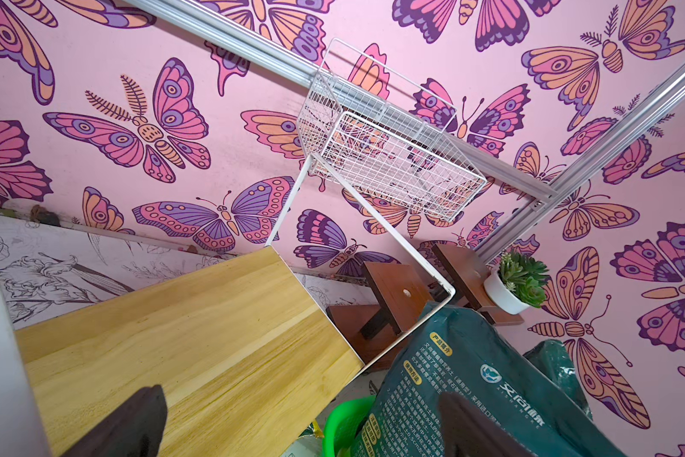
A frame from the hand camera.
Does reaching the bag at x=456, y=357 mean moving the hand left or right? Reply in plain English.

From the hand's current position, the bag at x=456, y=357 is to the right.

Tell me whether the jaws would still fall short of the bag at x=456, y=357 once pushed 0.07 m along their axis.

yes

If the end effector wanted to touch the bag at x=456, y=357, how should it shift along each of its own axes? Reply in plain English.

The fingertips will meet the bag at x=456, y=357 after a gripper-frame move of 0.160 m to the right, 0.145 m down and 0.153 m forward.

